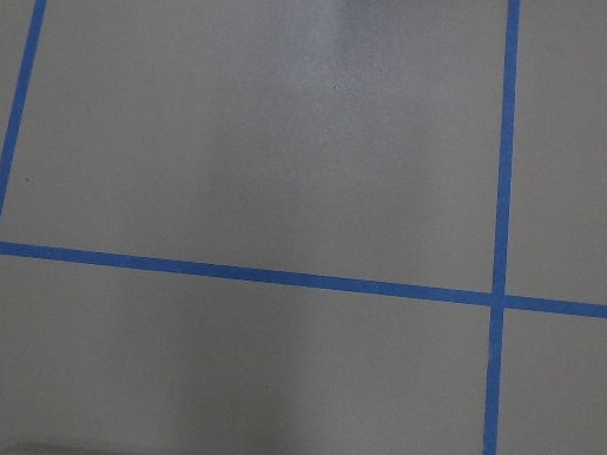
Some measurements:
Q: In the actual world, the point at column 96, row 106 is how far from the point at column 506, row 28?
A: 0.349 m
Q: what depth is the point at column 361, row 110 at
A: 0.447 m
Q: At what distance from the camera does the point at column 340, row 351 appear?
A: 0.420 m
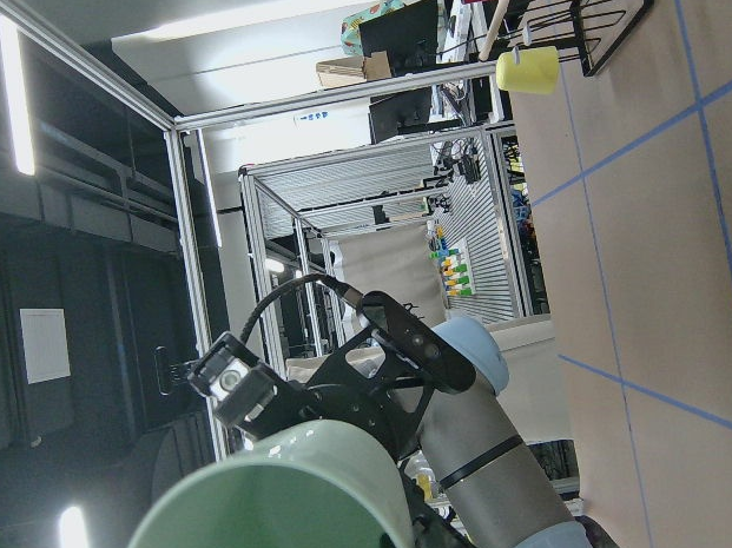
Q: In the actual world, the point at column 210, row 529 is how far from the point at column 624, row 21?
A: 0.842 m
Q: what depth is the point at column 624, row 21 at
A: 0.769 m
Q: At what distance from the camera does the point at column 641, row 81 appear?
A: 0.763 m
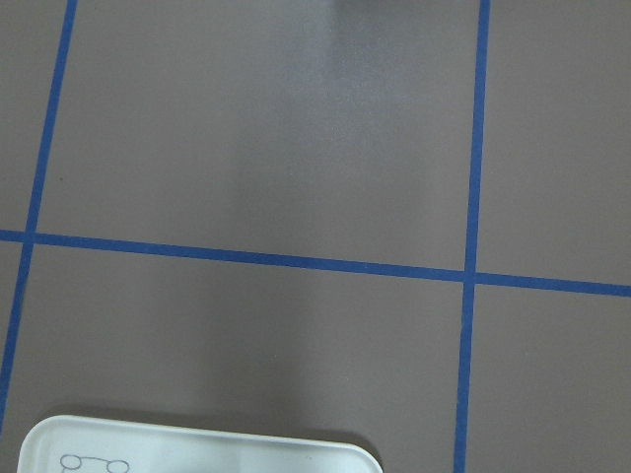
Q: In the actual world, the point at column 341, row 87 is how far from the point at column 483, row 186?
A: 0.162 m
Q: what depth is the point at column 226, row 292 at
A: 0.412 m
Q: At what distance from the camera does the point at column 340, row 173 appear?
A: 0.423 m
